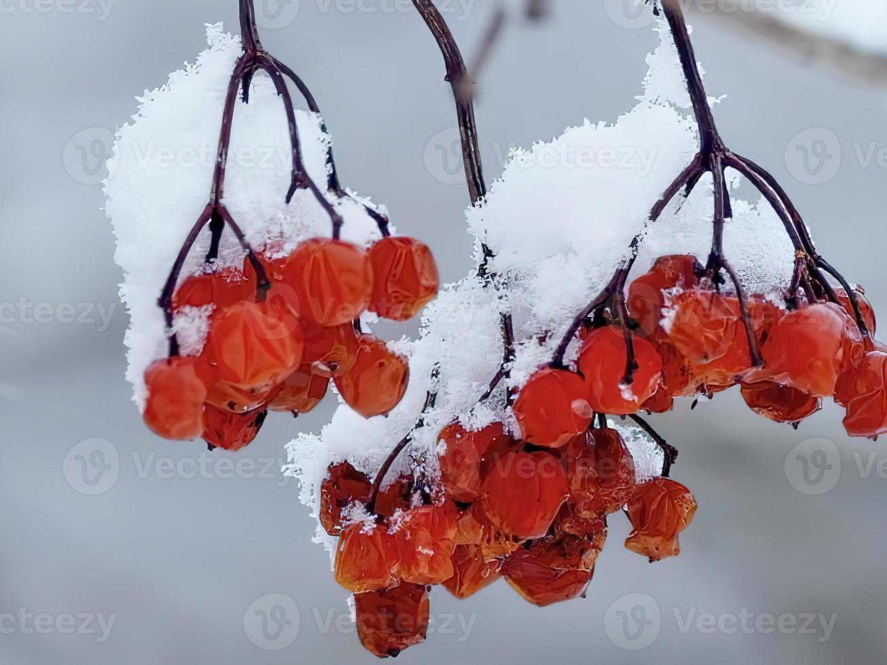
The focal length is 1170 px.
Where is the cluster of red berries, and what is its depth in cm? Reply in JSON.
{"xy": [490, 524], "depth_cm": 12.5}
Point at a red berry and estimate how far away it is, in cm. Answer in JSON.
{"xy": [812, 349], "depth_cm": 11.3}
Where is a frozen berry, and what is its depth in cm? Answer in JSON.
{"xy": [330, 280], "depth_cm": 10.6}
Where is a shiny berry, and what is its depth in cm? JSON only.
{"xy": [254, 345], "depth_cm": 10.4}
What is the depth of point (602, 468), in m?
0.127
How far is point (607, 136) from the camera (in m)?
0.132
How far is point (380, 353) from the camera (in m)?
0.117
